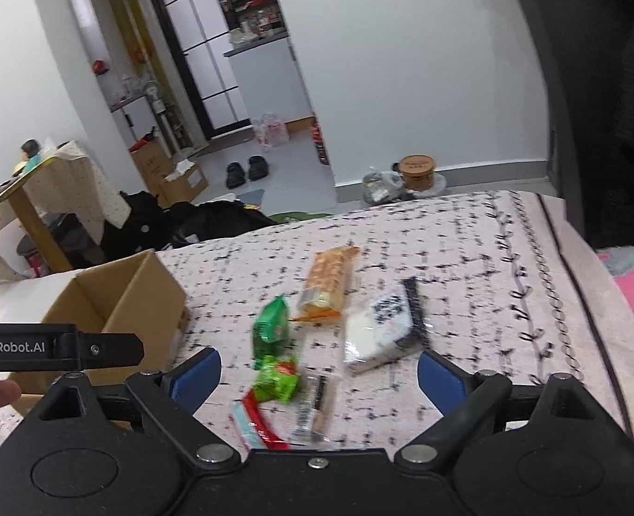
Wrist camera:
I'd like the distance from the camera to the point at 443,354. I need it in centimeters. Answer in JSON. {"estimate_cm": 24.0}
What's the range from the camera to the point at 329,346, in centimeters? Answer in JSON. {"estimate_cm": 29.2}
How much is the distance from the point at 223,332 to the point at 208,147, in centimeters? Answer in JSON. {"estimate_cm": 298.7}
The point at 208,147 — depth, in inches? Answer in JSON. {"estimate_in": 117.3}
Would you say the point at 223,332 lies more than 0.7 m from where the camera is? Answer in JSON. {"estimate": false}
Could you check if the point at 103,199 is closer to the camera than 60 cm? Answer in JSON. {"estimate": false}
